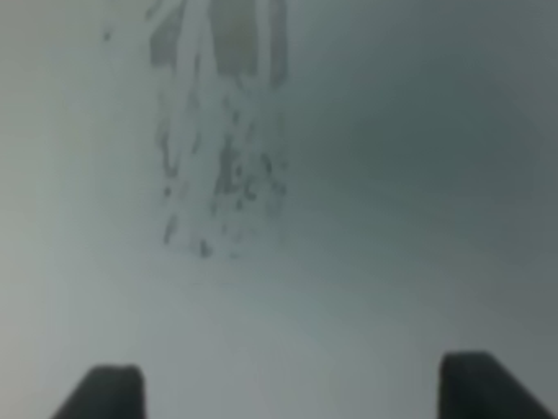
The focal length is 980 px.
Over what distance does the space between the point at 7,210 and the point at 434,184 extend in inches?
5.20

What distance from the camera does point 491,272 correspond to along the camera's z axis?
314 millimetres

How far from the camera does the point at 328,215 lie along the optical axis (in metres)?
0.307

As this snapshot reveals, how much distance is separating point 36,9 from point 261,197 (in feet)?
0.292

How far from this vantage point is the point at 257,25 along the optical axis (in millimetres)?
300

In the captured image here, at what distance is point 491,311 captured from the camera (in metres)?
0.315

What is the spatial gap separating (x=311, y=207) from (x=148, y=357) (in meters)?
0.069

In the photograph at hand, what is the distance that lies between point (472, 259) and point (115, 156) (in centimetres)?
11.6

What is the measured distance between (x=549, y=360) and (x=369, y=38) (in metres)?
0.116

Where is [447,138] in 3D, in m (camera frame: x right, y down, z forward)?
(0.052, -0.022, 0.309)

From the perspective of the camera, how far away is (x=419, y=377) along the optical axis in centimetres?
31.5

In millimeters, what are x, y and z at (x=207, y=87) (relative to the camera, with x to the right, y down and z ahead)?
(-22, -37, 301)

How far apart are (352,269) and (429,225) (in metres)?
0.028

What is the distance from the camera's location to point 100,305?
0.304 metres

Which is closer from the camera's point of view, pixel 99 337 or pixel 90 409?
pixel 90 409

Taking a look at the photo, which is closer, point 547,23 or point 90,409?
point 90,409

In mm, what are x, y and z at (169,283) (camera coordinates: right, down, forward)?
(-34, 23, 305)

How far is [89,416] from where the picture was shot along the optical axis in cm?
10.6

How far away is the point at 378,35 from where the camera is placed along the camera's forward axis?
30.4 centimetres

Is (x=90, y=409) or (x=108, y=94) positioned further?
(x=108, y=94)

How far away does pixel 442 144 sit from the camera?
0.309m
